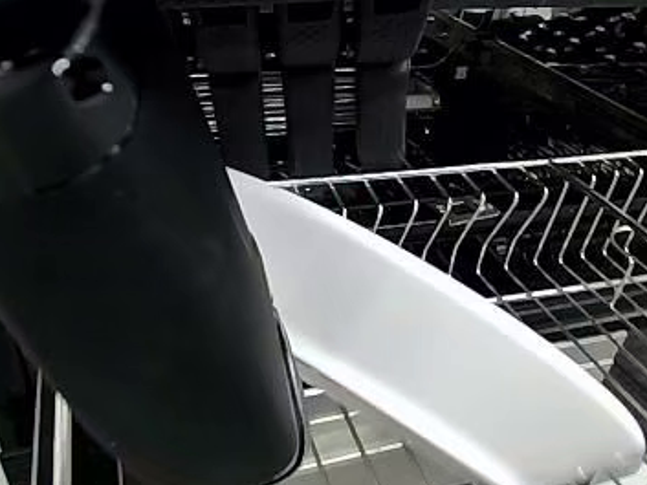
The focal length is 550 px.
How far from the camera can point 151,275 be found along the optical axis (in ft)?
0.22

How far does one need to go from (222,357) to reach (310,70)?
9.3 cm

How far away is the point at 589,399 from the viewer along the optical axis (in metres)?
0.17

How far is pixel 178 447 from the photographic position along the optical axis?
0.09 meters

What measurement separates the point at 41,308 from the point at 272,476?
0.05 metres

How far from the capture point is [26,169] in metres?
0.05

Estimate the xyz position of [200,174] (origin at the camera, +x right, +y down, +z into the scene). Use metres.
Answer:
(-0.015, -0.009, 0.067)

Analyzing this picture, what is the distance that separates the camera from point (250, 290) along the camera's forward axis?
7.9cm

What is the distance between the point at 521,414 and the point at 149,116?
0.15 m

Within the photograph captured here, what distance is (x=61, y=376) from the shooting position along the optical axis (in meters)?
0.07

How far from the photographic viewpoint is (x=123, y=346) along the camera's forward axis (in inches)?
2.83

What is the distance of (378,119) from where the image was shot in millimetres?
146

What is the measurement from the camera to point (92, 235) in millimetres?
60

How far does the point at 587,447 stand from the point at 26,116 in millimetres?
189

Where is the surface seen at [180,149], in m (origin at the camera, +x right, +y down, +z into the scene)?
(-0.017, -0.011, 0.063)

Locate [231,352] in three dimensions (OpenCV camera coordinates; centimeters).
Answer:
(-1.4, 1.6, 8.0)

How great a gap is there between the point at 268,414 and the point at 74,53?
0.211 feet
